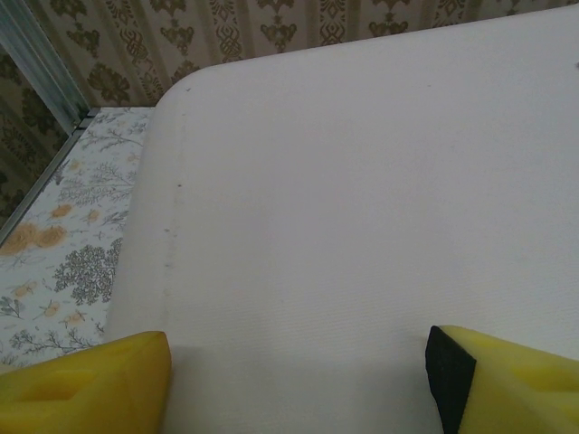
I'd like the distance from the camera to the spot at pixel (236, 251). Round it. It's 14 cm away.
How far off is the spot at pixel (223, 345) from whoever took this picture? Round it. About 12 cm from the camera.
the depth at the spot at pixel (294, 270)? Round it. Approximately 14 cm.
